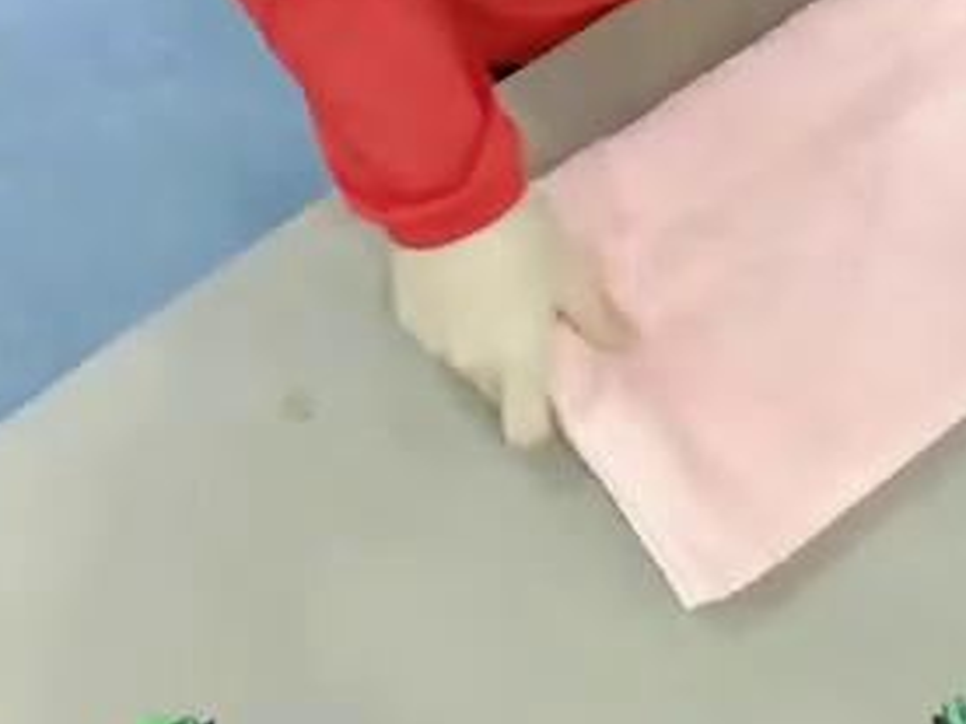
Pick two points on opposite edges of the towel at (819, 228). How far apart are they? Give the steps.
True span ≈ 24.7 cm
Endpoints: (701, 77), (964, 413)
Span in the image = √((964 - 701)² + (413 - 77)²) = 427 px
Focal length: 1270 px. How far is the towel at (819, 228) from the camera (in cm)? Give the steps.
Distance from the camera = focal length × true span / span in the image = 1270 × 24.7 / 427 = 73.5 cm
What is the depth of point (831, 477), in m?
0.668
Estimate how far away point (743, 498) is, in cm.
66.4
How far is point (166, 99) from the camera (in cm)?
180.4
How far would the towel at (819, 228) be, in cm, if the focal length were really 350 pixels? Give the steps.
Distance from the camera = focal length × true span / span in the image = 350 × 24.7 / 427 = 20.2 cm
